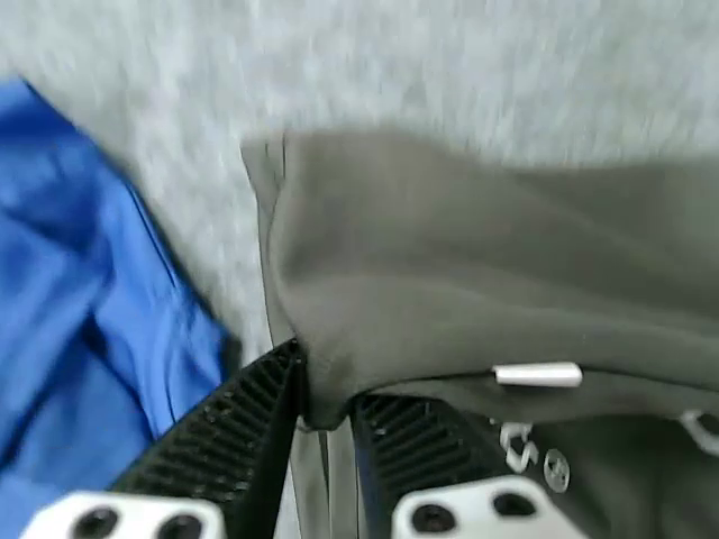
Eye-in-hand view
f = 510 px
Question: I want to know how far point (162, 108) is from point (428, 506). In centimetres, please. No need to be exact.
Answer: about 17 centimetres

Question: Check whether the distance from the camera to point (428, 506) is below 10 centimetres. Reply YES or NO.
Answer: YES

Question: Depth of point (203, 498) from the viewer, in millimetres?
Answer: about 77 millimetres

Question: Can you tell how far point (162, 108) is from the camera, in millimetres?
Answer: about 193 millimetres

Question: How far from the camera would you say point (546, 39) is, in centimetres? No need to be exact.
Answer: about 19 centimetres

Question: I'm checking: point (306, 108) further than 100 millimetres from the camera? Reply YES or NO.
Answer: YES

